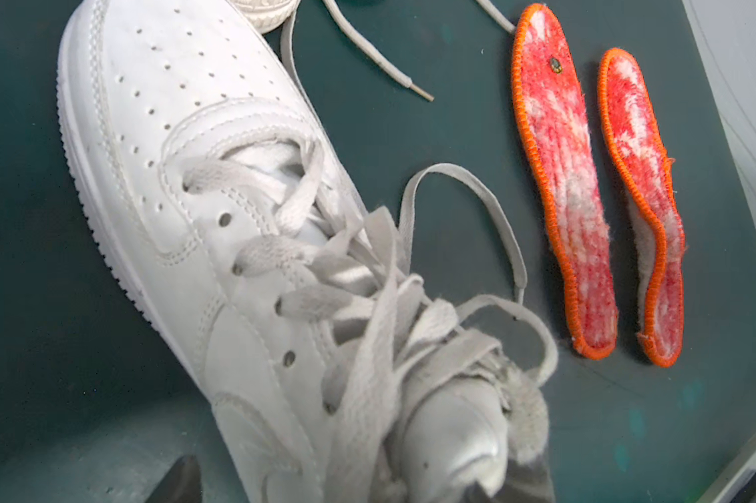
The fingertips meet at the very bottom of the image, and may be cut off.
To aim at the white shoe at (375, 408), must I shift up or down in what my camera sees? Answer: Up.
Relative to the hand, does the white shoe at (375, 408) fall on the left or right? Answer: Right.
